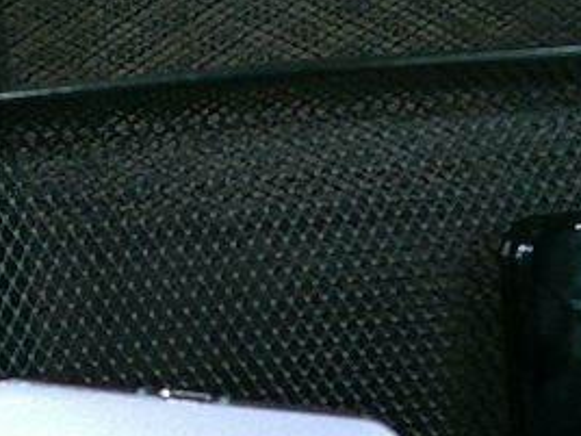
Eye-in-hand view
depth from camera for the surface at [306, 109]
Roughly 0.155 m.
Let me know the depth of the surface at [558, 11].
Roughly 0.296 m.
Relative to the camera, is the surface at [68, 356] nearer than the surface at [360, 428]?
No.
